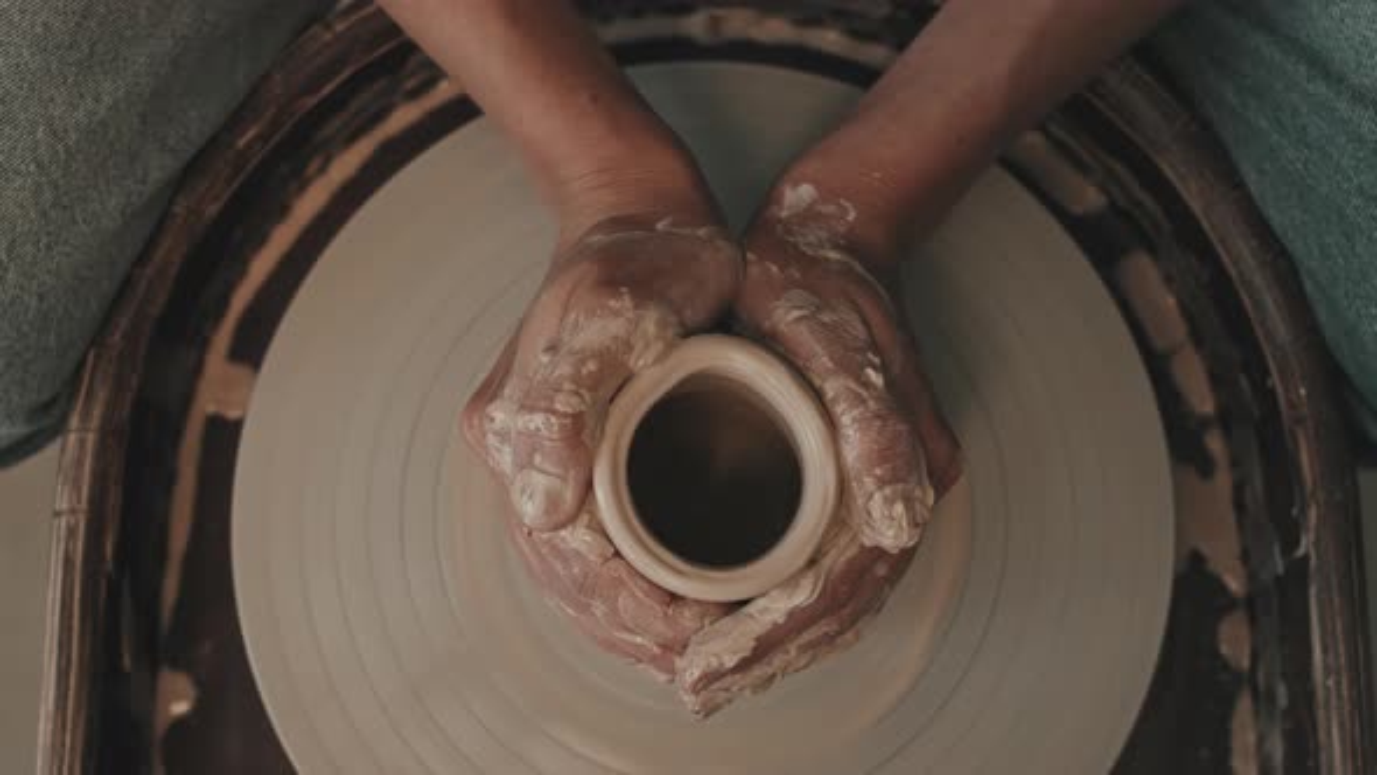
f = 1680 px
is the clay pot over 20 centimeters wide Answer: No
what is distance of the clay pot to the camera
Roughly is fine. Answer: 61 centimeters
